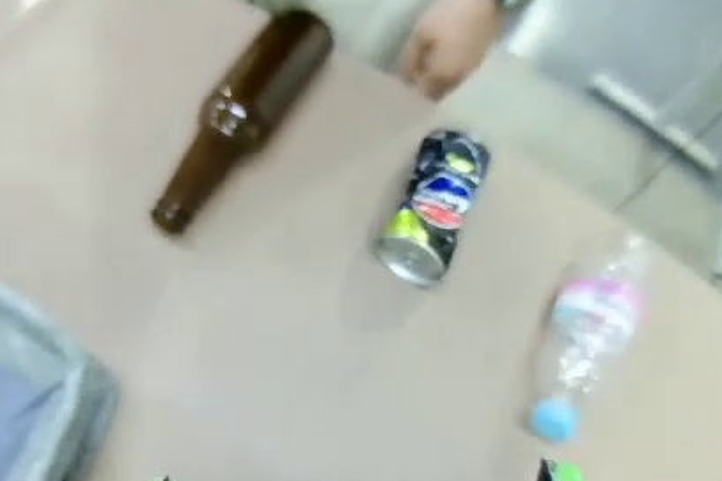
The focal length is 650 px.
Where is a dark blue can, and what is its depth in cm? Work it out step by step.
Location: (431, 206)
Edges: (401, 277), (467, 135)
Size in pixels = sqrt((467 - 401)**2 + (277 - 135)**2) = 157 px
Physical size ~ 11.2 cm
Distance = focal length * physical size / size in pixels = 650 * 11.2 / 157 = 46.4 cm
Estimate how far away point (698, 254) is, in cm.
169.1
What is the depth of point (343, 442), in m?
0.414
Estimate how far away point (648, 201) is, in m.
1.683
